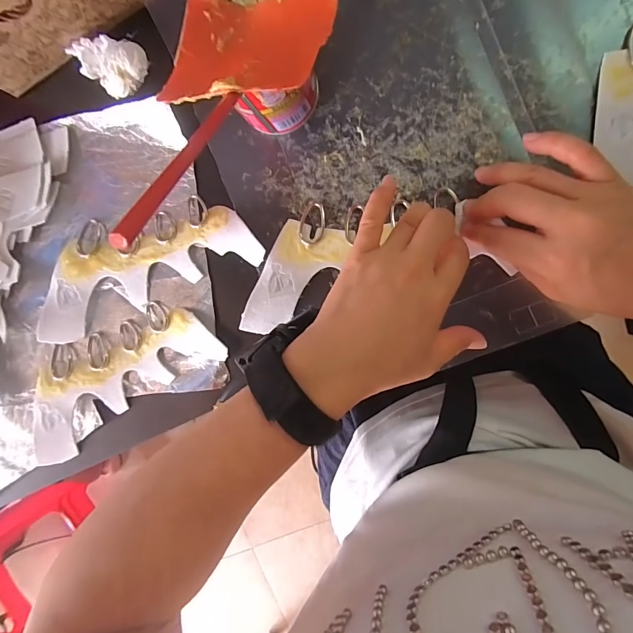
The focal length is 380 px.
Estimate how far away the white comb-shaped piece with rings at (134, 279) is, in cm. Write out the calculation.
Edge pixels: (36, 334), (260, 242)
Real size: about 20.4 cm
Size in the image = sqrt((260 - 36)^2 + (334 - 242)^2) = 242 px
Depth = focal length * real size / size in the image = 380 * 20.4 / 242 = 32.0 cm
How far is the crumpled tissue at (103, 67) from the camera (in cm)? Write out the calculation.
Edge pixels: (72, 42), (137, 91)
Real size: about 6.6 cm
Size in the image = sqrt((137 - 72)^2 + (91 - 42)^2) = 81 px
Depth = focal length * real size / size in the image = 380 * 6.6 / 81 = 31.0 cm
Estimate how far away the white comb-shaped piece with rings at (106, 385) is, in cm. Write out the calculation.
Edge pixels: (36, 459), (222, 342)
Real size: about 19.2 cm
Size in the image = sqrt((222 - 36)^2 + (459 - 342)^2) = 220 px
Depth = focal length * real size / size in the image = 380 * 19.2 / 220 = 33.2 cm
